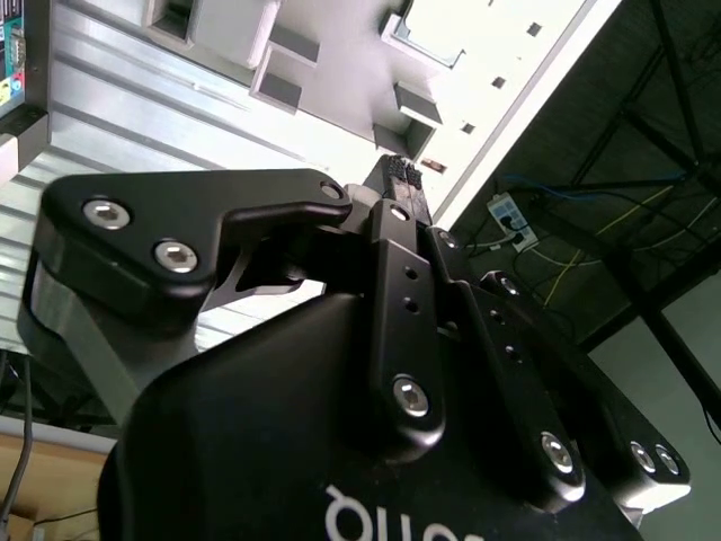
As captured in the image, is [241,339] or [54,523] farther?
[54,523]

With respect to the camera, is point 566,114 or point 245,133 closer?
point 245,133

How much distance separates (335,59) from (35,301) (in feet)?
0.912

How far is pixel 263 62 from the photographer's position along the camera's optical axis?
273 mm

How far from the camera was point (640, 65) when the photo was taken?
109.4 centimetres

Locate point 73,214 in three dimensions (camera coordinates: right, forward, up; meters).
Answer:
(-0.046, 0.071, 0.009)

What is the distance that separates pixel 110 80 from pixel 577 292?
63.79 inches

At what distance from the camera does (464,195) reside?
1.288 ft

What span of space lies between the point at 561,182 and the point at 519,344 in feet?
4.462

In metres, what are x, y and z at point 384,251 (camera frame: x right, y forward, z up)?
(0.006, 0.104, 0.004)

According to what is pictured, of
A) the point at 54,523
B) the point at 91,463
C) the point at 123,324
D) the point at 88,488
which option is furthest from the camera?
the point at 54,523

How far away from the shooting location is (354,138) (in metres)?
0.356

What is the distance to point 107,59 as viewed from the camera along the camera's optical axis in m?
0.312

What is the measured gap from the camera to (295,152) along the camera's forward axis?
363mm

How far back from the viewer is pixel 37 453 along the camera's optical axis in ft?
3.086

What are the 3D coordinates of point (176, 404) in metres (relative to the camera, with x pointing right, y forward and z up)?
(-0.024, 0.059, -0.018)

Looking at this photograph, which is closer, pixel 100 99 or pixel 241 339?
pixel 241 339

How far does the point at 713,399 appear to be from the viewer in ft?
3.250

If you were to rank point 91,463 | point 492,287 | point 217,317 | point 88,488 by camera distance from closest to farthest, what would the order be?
point 492,287 < point 217,317 < point 91,463 < point 88,488

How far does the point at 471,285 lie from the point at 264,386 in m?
0.064

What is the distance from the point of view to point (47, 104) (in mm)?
315

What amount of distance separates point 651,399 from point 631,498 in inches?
69.35

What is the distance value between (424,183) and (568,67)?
5.38 inches
